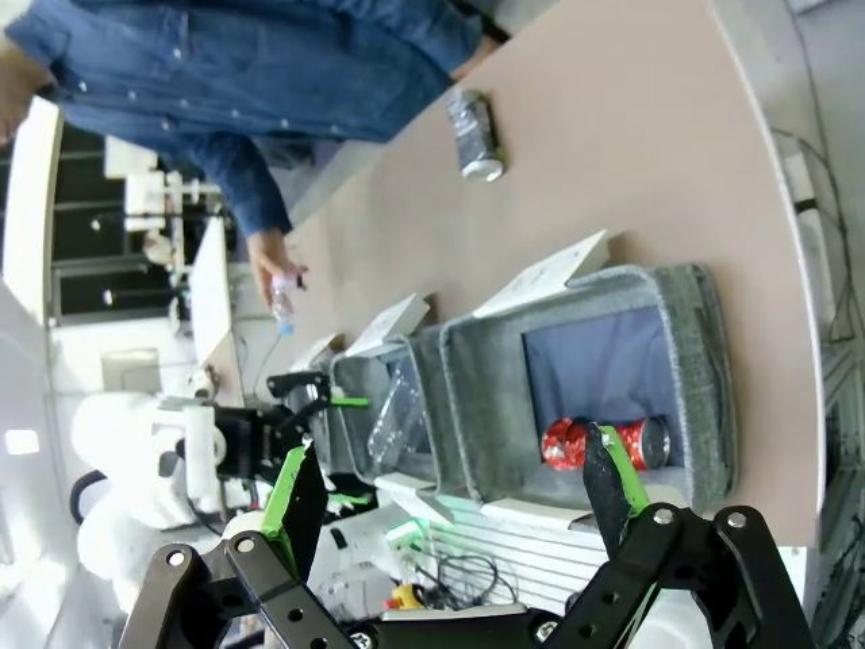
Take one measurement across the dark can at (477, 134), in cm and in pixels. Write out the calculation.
True size ≈ 4.9 cm
Opposite edges: (455, 139), (494, 131)
Size in the image = √((494 − 455)² + (139 − 131)²) = 40 px
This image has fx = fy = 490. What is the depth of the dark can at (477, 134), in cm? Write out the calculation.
Depth = focal length × true size ÷ size in the image = 490 × 4.9 ÷ 40 = 60.0 cm
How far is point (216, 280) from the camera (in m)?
2.22
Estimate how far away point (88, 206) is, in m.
4.72
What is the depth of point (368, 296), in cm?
91.1
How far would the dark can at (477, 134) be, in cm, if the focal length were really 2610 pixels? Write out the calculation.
Depth = focal length × true size ÷ size in the image = 2610 × 4.9 ÷ 40 = 319.7 cm
